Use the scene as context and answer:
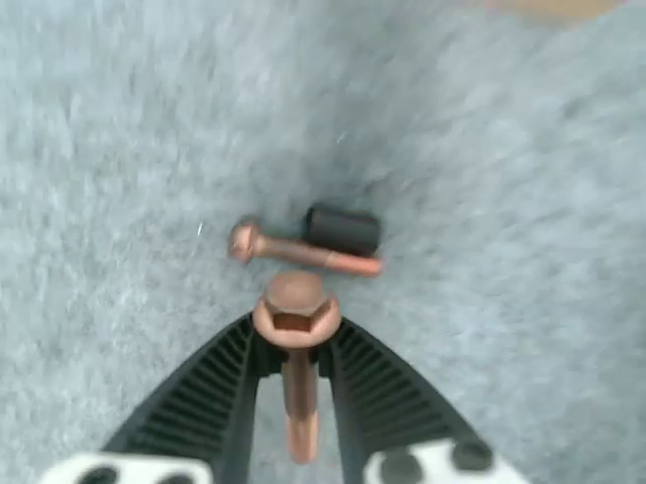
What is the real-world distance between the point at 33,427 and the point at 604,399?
0.297 m

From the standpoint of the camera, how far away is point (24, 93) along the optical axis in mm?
188

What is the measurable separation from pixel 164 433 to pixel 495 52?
24.1cm

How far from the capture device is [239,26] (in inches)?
8.23

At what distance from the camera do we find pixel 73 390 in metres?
0.195

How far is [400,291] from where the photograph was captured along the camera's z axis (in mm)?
234

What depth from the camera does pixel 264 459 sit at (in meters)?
0.217

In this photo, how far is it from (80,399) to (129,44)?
6.06 inches

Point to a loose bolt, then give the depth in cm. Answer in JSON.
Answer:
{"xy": [304, 253], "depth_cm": 21.0}

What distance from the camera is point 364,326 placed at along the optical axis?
22.9 cm

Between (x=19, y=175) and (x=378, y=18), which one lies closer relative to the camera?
(x=19, y=175)

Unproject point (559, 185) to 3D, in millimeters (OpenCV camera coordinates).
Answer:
(133, -32, 256)

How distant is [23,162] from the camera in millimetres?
189

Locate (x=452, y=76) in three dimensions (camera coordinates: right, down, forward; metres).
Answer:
(0.068, -0.086, 0.237)

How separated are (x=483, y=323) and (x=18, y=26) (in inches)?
10.14

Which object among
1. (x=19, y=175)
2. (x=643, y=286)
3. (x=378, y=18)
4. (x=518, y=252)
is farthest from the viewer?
(x=643, y=286)

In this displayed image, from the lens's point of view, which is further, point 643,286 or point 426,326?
point 643,286

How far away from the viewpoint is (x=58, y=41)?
19.1 centimetres
